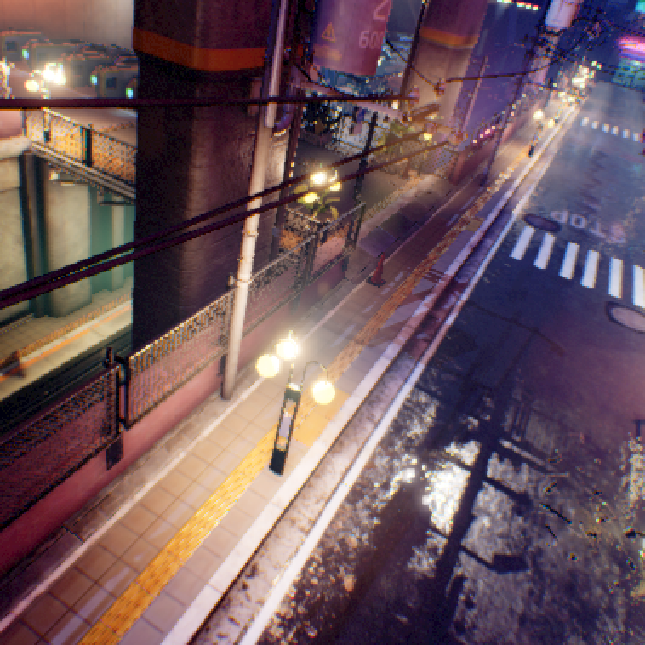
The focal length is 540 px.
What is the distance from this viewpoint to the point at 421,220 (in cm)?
1712

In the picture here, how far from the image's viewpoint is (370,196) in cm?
1756

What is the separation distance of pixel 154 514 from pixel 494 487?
531 centimetres

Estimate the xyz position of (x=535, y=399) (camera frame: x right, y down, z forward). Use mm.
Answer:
(4373, 1510, 11242)

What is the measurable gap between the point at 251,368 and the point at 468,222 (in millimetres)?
10904

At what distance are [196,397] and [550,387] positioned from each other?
742 centimetres

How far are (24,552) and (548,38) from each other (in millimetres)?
50425

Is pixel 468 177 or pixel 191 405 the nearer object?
pixel 191 405

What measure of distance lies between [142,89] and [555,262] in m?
13.5

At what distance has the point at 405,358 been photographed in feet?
37.7

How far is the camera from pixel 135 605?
6500mm

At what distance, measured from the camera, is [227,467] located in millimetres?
8224

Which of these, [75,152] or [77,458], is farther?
[75,152]

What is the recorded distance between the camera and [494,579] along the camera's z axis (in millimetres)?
7837

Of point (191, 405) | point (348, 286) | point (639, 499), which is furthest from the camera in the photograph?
point (348, 286)

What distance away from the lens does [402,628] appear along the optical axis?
278 inches

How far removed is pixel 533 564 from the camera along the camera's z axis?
815cm

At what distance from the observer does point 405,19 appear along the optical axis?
56637 millimetres

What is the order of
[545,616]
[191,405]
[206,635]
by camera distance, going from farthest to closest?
[191,405] → [545,616] → [206,635]

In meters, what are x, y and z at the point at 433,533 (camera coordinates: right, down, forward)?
(1.63, 3.03, 8.24)

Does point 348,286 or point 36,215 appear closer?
point 348,286

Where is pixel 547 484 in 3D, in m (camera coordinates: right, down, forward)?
(3.82, 2.68, 9.43)

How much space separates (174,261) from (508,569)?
7.30 meters
